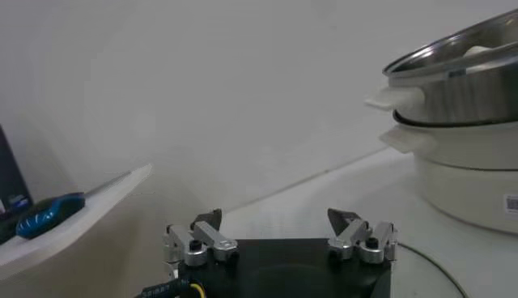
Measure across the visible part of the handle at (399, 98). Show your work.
Real size: about 7.3 cm
Opposite edges: (367, 98), (424, 98)
Size in the image = 424 - 367 = 57 px
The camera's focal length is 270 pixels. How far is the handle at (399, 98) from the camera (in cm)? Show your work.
Distance from the camera = focal length * real size / size in the image = 270 * 7.3 / 57 = 34.6 cm
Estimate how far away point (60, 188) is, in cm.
70.4
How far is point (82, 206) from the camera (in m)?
0.441
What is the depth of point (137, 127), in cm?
66.5
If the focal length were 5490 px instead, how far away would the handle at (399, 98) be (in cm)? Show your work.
Distance from the camera = focal length * real size / size in the image = 5490 * 7.3 / 57 = 703.1 cm
